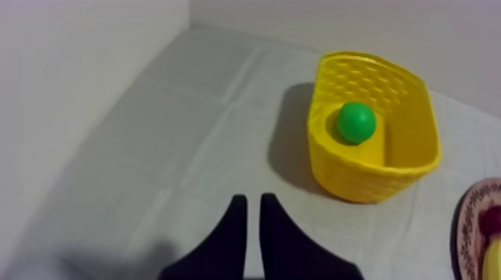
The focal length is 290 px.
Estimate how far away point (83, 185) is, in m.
0.40
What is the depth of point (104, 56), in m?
0.45
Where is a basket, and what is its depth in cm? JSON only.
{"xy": [372, 182], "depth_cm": 33.4}
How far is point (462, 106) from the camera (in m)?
0.55
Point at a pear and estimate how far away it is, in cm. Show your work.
Pixel: (355, 123)
Opposite edges: (346, 142), (365, 104)
Apparent span = √((365 - 346)² + (142 - 104)²) = 42 px
Real span ≈ 6.9 cm
Distance = focal length · real span / apparent span = 290 · 6.9 / 42 = 47.6 cm
